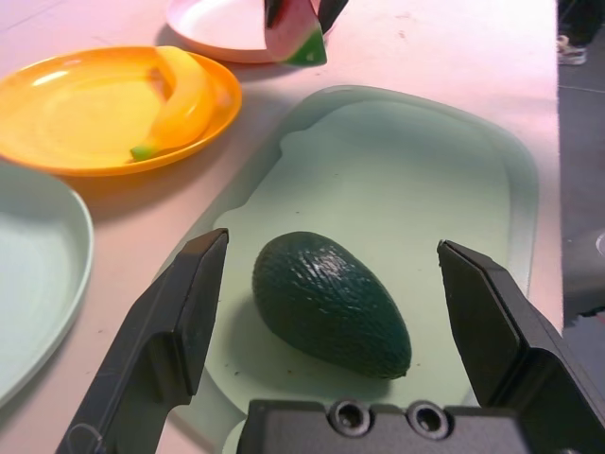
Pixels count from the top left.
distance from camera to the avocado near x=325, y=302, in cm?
That's 16.2 cm.
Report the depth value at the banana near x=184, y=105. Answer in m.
0.295 m.
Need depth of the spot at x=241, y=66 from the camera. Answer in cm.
39.3 cm from the camera.
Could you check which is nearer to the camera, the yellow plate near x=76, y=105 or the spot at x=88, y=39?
The yellow plate near x=76, y=105 is nearer.
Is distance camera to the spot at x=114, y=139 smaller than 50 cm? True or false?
true
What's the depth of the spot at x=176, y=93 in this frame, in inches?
Approximately 12.1 in.
